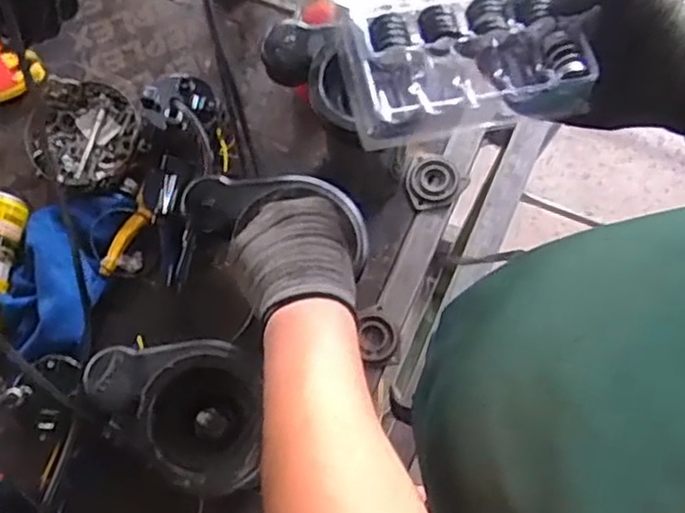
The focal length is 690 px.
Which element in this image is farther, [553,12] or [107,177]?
[107,177]

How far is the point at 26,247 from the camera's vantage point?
76.0 centimetres

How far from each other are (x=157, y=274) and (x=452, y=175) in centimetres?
36.0

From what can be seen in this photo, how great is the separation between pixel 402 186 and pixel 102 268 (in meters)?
0.36

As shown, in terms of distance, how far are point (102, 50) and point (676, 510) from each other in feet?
2.76

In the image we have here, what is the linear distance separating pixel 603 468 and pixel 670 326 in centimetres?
8.0

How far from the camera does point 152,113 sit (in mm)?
768

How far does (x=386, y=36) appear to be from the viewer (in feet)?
1.65

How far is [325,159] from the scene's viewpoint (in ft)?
2.68

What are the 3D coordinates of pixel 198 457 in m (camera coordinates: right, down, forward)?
(-0.121, 0.168, 0.563)

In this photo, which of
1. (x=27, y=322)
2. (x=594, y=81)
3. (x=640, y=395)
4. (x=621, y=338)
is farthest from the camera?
(x=27, y=322)

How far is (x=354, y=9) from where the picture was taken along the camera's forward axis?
509 mm

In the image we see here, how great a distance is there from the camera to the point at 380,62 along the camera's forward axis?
19.67 inches

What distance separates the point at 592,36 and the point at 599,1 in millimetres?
23

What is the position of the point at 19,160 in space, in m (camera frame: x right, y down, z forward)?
(-0.394, -0.116, 0.831)

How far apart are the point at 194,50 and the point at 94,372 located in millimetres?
475

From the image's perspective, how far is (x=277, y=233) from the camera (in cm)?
52.4

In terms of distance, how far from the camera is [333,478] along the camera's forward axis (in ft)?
1.16

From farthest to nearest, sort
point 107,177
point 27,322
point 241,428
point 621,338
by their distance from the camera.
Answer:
point 107,177
point 27,322
point 241,428
point 621,338

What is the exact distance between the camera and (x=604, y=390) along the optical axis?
322 millimetres

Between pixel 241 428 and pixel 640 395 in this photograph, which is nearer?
pixel 640 395

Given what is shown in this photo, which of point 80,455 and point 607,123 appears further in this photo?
point 80,455

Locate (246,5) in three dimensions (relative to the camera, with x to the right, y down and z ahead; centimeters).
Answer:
(-12.6, -32.3, 90.6)
